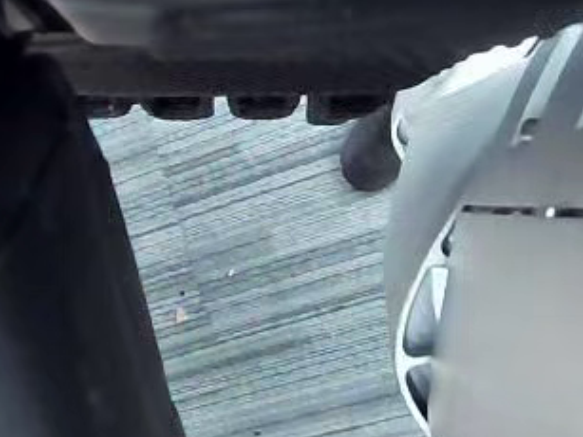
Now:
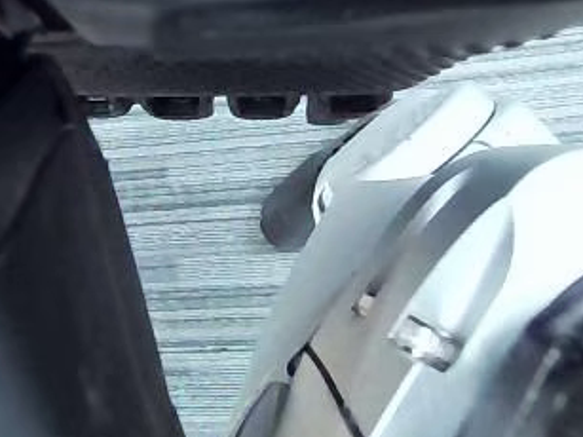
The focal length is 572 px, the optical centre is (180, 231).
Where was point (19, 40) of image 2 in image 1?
on the gripper
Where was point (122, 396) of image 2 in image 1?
on the gripper
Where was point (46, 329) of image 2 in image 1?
on the gripper
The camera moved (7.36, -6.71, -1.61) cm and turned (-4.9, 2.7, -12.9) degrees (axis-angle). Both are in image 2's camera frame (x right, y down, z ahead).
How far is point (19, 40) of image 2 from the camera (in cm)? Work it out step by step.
Match in image 1: it moves with the camera, so can't triangulate
Estimated depth ≈ 5.9 cm
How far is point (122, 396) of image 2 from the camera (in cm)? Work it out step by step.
Match in image 1: it moves with the camera, so can't triangulate
Estimated depth ≈ 6.1 cm
